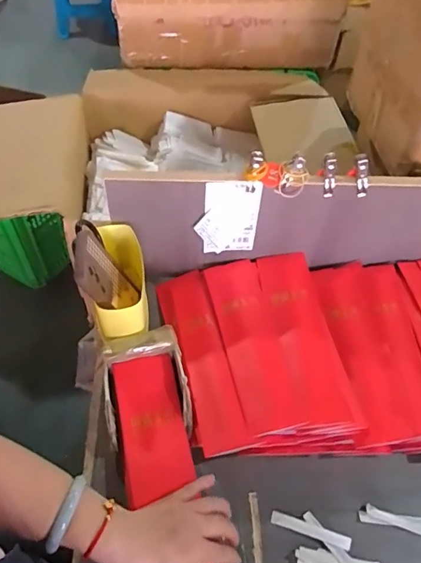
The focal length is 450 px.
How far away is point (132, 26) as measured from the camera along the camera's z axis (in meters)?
1.023

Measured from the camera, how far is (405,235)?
0.686 metres

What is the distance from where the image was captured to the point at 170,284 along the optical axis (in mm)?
711

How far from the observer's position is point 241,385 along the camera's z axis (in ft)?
1.890

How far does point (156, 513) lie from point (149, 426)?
0.126 metres

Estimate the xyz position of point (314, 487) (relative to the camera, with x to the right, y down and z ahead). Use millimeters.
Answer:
(130, 256, 554)

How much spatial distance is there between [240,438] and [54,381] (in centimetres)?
92.4

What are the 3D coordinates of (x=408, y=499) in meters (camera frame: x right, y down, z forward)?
(0.246, 0.271, 0.550)

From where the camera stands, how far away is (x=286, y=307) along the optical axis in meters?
0.643

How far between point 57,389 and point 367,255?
0.968 metres

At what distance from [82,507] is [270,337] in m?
0.311

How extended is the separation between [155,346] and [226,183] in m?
0.237

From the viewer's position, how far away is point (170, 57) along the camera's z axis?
108.4 cm

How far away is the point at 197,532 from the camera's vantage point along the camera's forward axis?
44.5 cm

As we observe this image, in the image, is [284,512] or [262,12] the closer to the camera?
[284,512]

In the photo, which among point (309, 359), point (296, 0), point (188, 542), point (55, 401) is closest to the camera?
point (188, 542)

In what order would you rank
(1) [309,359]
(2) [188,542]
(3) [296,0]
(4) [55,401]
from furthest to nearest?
(4) [55,401] > (3) [296,0] > (1) [309,359] > (2) [188,542]

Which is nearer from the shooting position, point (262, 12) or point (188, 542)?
point (188, 542)

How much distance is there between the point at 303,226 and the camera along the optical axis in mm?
675

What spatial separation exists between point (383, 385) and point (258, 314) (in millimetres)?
190

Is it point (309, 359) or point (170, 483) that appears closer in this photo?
point (170, 483)

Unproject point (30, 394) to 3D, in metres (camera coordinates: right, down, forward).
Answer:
(-0.521, 0.329, 1.291)

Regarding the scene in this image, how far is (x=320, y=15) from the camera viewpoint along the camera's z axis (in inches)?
40.99
